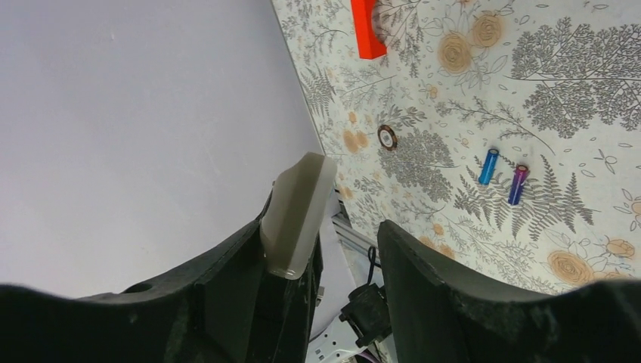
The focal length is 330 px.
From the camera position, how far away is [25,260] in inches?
22.85

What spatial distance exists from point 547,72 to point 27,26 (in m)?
0.730

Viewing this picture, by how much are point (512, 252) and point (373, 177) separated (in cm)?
25.5

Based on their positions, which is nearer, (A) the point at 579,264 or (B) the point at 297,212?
(B) the point at 297,212

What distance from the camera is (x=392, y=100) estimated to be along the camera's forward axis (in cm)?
43.0

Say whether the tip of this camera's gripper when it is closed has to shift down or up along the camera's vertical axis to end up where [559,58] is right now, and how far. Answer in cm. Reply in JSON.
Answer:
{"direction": "up", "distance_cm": 11.3}

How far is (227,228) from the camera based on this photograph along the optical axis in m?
0.737

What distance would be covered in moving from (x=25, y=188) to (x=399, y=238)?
70.5cm

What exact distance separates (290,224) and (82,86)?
64.1cm

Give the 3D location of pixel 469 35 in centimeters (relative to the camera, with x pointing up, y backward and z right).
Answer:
(13.7, -29.6, 13.3)

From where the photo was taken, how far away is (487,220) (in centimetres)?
38.0

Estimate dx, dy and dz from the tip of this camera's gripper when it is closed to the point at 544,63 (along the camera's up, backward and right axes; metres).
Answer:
(0.114, -0.103, 0.174)

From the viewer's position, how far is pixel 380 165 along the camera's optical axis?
0.531 meters

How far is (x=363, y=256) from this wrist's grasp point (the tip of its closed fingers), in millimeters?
652

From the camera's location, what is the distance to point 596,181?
25.9cm

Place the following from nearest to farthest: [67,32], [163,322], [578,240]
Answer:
[163,322] → [578,240] → [67,32]

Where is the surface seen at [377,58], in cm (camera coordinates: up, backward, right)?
(16.2, -41.9, 6.9)

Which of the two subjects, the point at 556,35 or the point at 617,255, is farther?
the point at 617,255

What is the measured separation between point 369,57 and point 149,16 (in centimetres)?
45.8

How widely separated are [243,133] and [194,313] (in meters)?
0.677

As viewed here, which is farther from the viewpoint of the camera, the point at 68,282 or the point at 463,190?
the point at 68,282

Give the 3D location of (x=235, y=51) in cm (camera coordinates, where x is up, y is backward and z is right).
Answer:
(27.8, -67.6, -18.3)

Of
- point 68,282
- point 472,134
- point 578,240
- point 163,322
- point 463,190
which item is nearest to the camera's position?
point 163,322

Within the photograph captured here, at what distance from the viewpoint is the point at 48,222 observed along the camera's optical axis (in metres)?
0.585

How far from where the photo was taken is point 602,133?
0.241 meters

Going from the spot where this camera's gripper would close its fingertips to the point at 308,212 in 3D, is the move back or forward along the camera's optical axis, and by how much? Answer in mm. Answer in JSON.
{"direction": "back", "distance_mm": 28}

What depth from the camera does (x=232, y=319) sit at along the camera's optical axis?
0.315 feet
